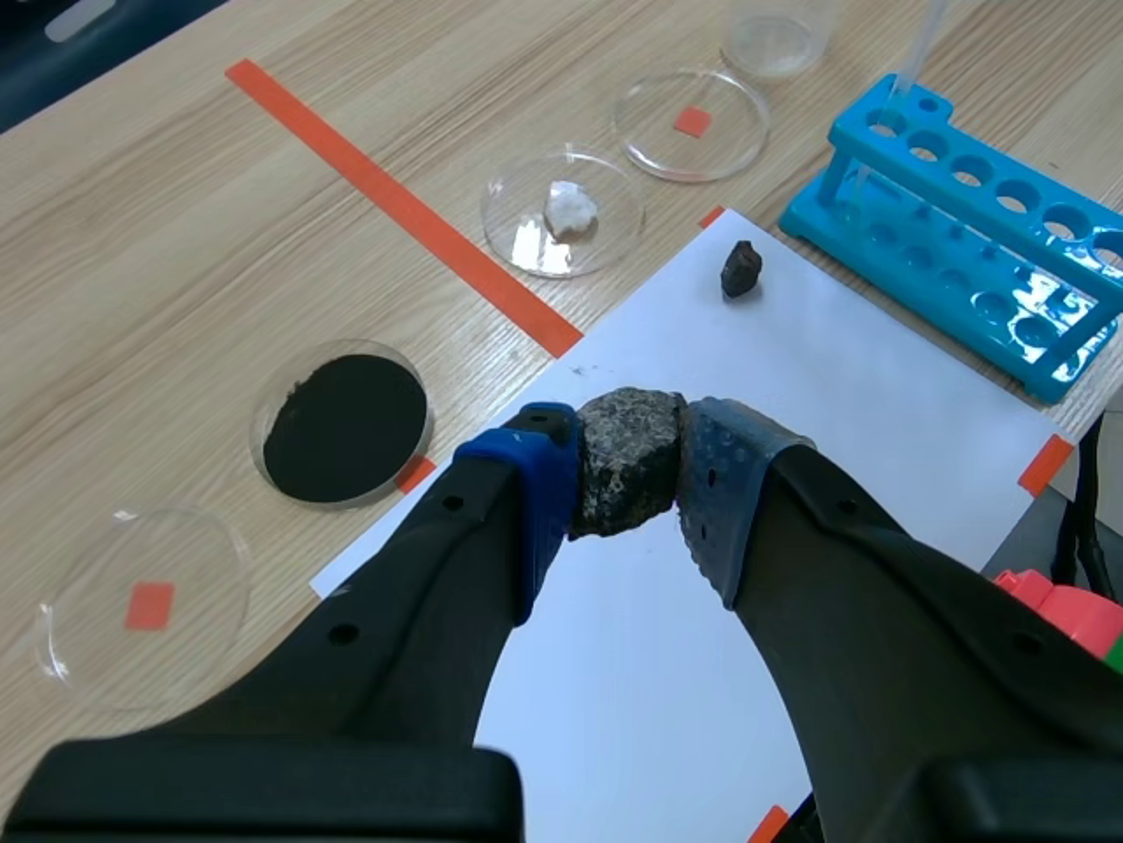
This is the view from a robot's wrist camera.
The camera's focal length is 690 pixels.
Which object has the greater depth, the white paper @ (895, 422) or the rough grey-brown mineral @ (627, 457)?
white paper
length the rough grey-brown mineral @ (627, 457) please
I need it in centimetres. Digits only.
3.0
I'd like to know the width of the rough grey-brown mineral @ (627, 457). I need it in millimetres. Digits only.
20
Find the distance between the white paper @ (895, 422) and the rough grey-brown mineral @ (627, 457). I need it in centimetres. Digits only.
23.7
